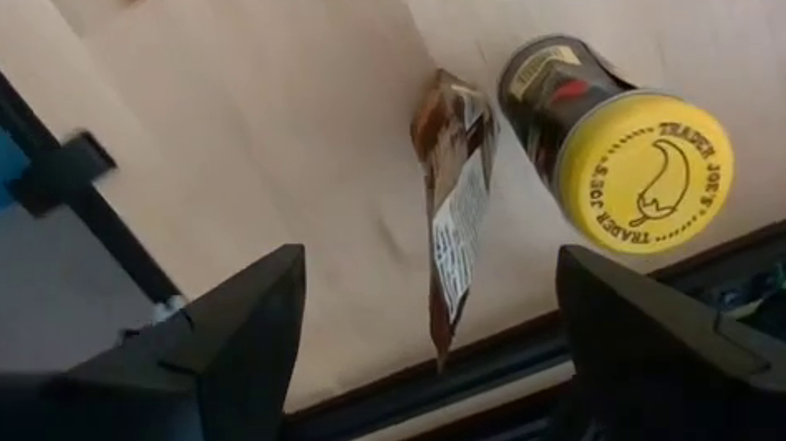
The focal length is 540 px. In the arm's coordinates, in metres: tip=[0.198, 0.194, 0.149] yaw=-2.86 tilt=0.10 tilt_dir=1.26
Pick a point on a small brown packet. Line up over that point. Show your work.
Small brown packet: pixel (453, 126)
Spot straight below the gripper: (426, 68)
Offset right in the picture ~ 0.010 m
Offset up in the picture ~ -0.006 m
Picture right, in the arm's axes = (cos(yaw), sin(yaw)) = (cos(-2.86), sin(-2.86)) = (-0.961, -0.278)
Picture up, in the arm's axes = (-sin(yaw), cos(yaw)) = (0.278, -0.961)
Move = offset right * picture right + offset up * picture up = 0.010 * (-0.961, -0.278) + (-0.006) * (0.278, -0.961) = (-0.011, 0.003) m
Goal = tip + move = (0.198, 0.194) + (-0.011, 0.003) = (0.187, 0.197) m
Distance to move = sqrt((-0.011)**2 + 0.003**2) = 0.011 m
Lined up before the move (within 0.02 m)? 0.011 < 0.02, so yes
